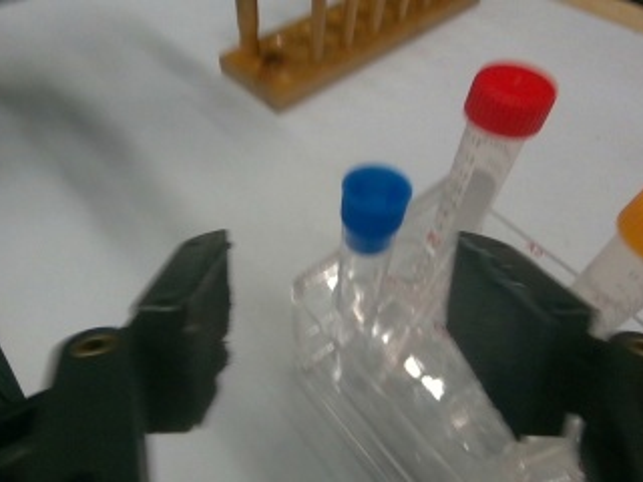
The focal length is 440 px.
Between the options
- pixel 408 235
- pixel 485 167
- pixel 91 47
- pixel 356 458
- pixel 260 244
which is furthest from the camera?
pixel 91 47

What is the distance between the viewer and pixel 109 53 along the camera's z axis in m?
0.34

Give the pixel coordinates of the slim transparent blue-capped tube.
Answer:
[370, 242]

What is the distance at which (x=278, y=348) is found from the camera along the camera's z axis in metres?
0.20

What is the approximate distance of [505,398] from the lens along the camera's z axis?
0.254ft

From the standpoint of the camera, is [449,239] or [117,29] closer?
[449,239]

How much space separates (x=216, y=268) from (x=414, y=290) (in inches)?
3.12

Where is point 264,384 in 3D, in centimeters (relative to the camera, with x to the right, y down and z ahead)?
(-2.5, 6.3, 19.1)

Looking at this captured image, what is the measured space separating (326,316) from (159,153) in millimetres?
190

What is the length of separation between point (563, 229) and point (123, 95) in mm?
301

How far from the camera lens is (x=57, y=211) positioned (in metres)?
0.24

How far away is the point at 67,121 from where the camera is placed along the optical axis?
0.29 meters

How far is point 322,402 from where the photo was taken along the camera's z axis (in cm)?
18.8

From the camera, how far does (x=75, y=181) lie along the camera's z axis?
256 millimetres

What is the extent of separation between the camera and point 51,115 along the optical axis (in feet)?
0.96

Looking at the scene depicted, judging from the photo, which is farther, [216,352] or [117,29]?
[117,29]

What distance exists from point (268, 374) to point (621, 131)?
0.928 feet

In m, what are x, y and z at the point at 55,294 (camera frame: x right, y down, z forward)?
(-0.134, 0.027, 0.211)
